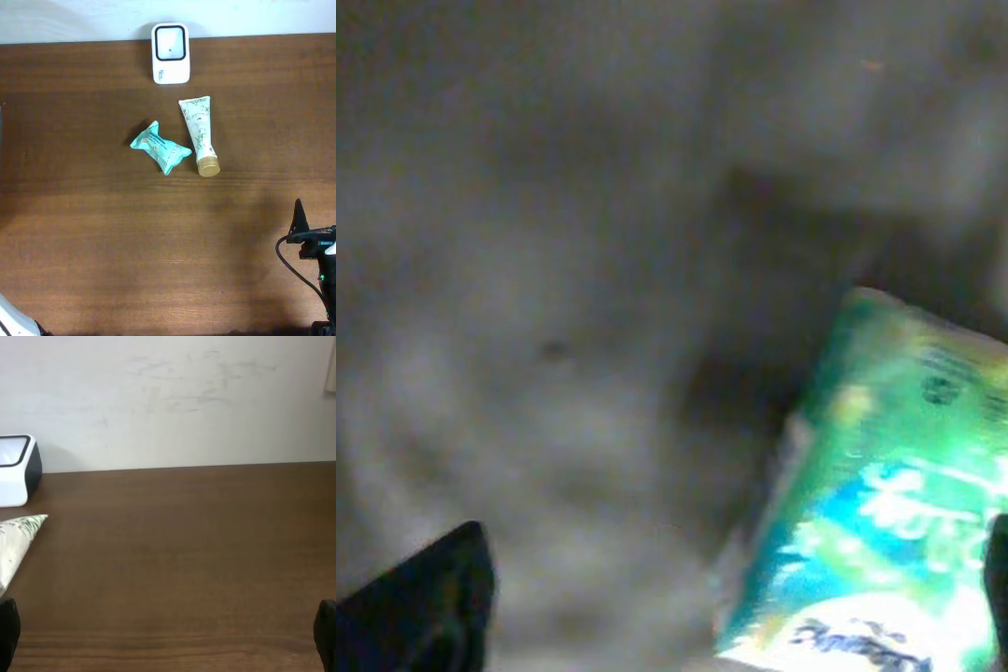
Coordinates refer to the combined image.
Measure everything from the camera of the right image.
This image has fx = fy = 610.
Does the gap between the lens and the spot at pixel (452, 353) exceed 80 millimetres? yes
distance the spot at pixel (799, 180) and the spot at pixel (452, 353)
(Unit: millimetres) Approximately 75 millimetres.
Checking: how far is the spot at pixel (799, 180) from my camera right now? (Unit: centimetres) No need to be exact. That's 11 centimetres.
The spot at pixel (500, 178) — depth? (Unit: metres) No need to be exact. Approximately 0.11 metres.
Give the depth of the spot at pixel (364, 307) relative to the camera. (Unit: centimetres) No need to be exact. 12 centimetres from the camera.
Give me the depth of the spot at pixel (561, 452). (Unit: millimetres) Depth: 130 millimetres.
